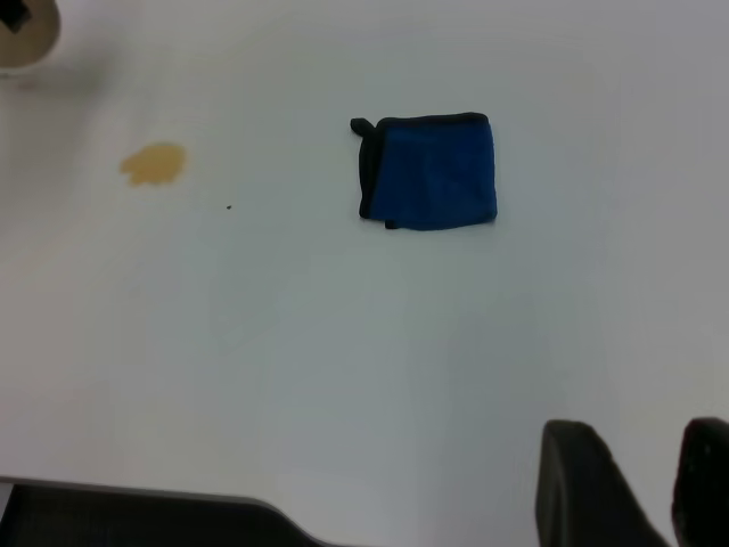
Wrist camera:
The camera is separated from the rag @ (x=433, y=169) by 58.8 cm.
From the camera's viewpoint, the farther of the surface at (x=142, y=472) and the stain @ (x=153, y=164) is the stain @ (x=153, y=164).
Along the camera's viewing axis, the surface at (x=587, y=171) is 59.5 cm out.
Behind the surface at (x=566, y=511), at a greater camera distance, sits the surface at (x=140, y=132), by 54.3 cm.
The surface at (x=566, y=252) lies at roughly 55.6 cm from the camera.
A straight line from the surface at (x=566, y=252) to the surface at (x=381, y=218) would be 15.2 cm long.
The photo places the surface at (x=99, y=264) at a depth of 56.7 cm.
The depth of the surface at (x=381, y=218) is 57.3 cm.
